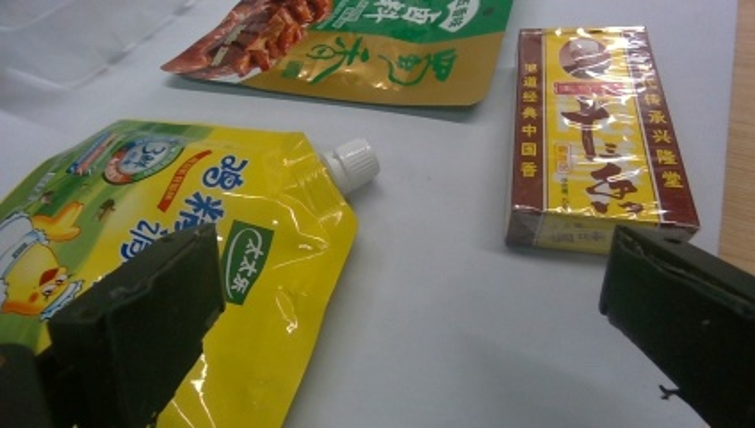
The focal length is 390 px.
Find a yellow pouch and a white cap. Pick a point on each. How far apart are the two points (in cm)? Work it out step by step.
Yellow pouch: at (155, 179), depth ≈ 18.1 cm
White cap: at (349, 161), depth ≈ 17.0 cm
Offset in the image plane ≈ 9.3 cm
Depth offset = 18.1 − 17.0 = 1.1 cm
Total distance = √(offset in the image plane² + depth offset²) = √(9.3² + 1.1²) = 9.4 cm
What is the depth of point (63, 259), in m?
0.165
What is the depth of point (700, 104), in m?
0.183
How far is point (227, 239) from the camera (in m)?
0.160
